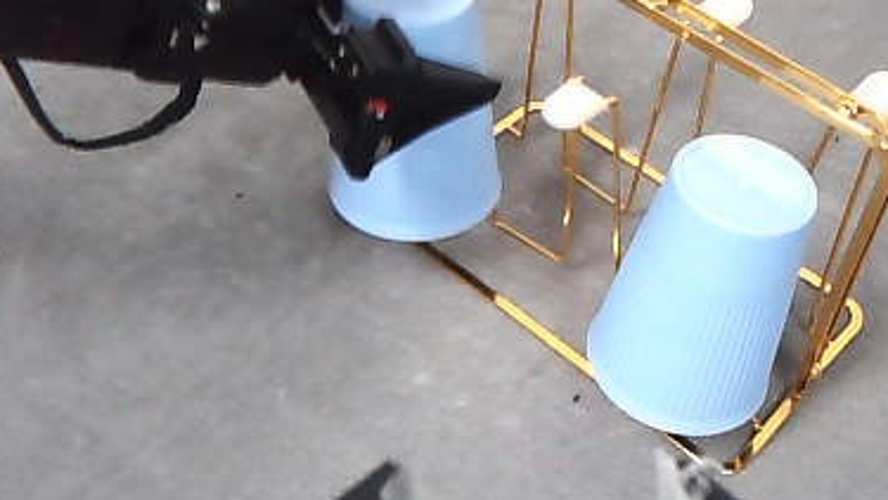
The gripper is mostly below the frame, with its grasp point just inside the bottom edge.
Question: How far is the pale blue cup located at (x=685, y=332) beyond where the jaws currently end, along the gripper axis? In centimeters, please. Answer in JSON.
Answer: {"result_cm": 26.3}

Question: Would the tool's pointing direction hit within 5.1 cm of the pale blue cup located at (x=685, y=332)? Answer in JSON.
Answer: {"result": false}

